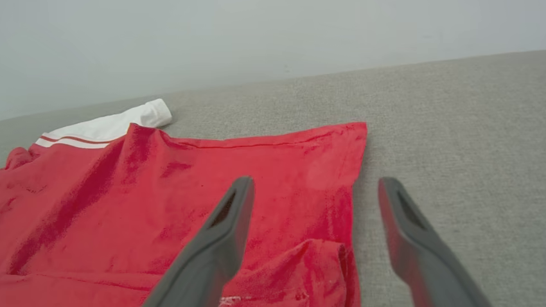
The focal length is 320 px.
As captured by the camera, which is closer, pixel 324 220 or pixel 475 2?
pixel 324 220

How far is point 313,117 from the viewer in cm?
32.1

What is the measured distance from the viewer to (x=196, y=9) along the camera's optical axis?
1.830 feet

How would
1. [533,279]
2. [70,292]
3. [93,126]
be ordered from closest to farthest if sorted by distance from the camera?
[533,279] < [70,292] < [93,126]

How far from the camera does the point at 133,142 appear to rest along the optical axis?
306mm

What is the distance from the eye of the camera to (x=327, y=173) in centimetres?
22.8

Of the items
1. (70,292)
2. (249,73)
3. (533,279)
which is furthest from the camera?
(249,73)

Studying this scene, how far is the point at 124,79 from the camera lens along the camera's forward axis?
67.6cm

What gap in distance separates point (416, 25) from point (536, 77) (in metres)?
0.244

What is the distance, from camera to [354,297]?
0.548 ft

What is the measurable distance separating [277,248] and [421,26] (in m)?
0.464

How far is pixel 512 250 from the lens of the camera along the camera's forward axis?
166 millimetres

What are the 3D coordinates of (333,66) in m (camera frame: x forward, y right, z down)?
(0.568, 0.109, -0.158)

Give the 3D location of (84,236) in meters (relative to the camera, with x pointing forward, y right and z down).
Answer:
(0.261, -0.147, 0.066)

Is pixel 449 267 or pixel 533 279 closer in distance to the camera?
pixel 449 267

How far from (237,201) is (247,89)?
1.137ft

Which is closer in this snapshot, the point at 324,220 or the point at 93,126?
the point at 324,220

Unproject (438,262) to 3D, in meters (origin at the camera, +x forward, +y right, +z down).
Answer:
(0.067, 0.038, 0.025)

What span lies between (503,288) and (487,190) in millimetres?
72

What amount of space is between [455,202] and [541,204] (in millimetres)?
54

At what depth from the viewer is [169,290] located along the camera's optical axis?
68 millimetres

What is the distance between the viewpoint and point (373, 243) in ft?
0.633

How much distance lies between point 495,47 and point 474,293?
0.579m
